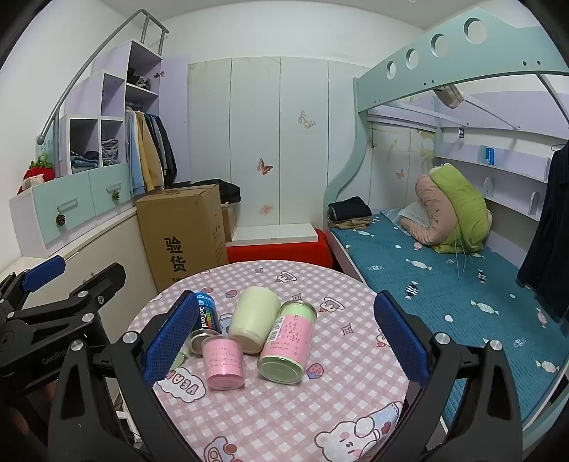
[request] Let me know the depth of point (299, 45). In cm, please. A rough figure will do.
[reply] roughly 133 centimetres
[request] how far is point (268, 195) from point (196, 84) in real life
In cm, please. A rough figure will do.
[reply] roughly 114 centimetres
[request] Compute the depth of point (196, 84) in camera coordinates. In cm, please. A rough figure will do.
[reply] roughly 138 centimetres
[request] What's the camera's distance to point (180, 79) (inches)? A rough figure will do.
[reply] roughly 51 inches
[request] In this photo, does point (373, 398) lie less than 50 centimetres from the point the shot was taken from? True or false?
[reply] true
